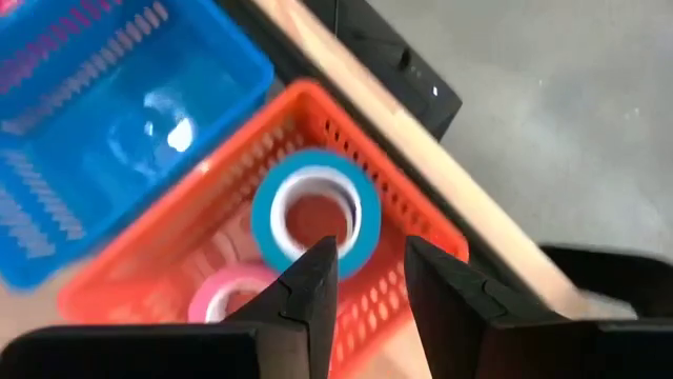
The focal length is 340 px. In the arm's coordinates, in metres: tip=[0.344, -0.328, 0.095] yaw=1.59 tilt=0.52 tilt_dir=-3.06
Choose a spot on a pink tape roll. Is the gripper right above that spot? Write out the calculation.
Pink tape roll: at (227, 295)
Spot straight below the gripper: (370, 248)
Offset right in the picture ≈ -0.074 m
Offset up in the picture ≈ -0.025 m
Picture right, in the arm's axes = (cos(yaw), sin(yaw)) = (cos(1.59), sin(1.59)) = (-0.019, 1.000)
Picture up, in the arm's axes = (-sin(yaw), cos(yaw)) = (-1.000, -0.019)
Move = offset right * picture right + offset up * picture up = -0.074 * (-0.019, 1.000) + (-0.025) * (-1.000, -0.019) = (0.026, -0.074) m
Goal = tip + move = (0.344, -0.328) + (0.026, -0.074) = (0.370, -0.402) m
Distance to move = sqrt(0.026^2 + (-0.074)^2) = 0.078 m
Lined up (within 0.02 m)? 0.078 >= 0.02, so no
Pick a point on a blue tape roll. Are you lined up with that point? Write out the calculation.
Blue tape roll: at (313, 214)
Spot straight below the gripper: (370, 248)
Offset right in the picture ≈ -0.031 m
Offset up in the picture ≈ 0.020 m
Picture right, in the arm's axes = (cos(yaw), sin(yaw)) = (cos(1.59), sin(1.59)) = (-0.019, 1.000)
Picture up, in the arm's axes = (-sin(yaw), cos(yaw)) = (-1.000, -0.019)
Move = offset right * picture right + offset up * picture up = -0.031 * (-0.019, 1.000) + 0.020 * (-1.000, -0.019) = (-0.019, -0.031) m
Goal = tip + move = (0.344, -0.328) + (-0.019, -0.031) = (0.325, -0.359) m
Distance to move = sqrt((-0.019)^2 + (-0.031)^2) = 0.036 m
Lined up (within 0.02 m)? 0.036 >= 0.02, so no
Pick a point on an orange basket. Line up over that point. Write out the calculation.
Orange basket: at (158, 253)
Spot straight below the gripper: (370, 248)
Offset right in the picture ≈ -0.111 m
Offset up in the picture ≈ -0.003 m
Picture right, in the arm's axes = (cos(yaw), sin(yaw)) = (cos(1.59), sin(1.59)) = (-0.019, 1.000)
Picture up, in the arm's axes = (-sin(yaw), cos(yaw)) = (-1.000, -0.019)
Move = offset right * picture right + offset up * picture up = -0.111 * (-0.019, 1.000) + (-0.003) * (-1.000, -0.019) = (0.005, -0.111) m
Goal = tip + move = (0.344, -0.328) + (0.005, -0.111) = (0.349, -0.439) m
Distance to move = sqrt(0.005^2 + (-0.111)^2) = 0.111 m
Lined up already (within 0.02 m)? 0.111 >= 0.02, so no
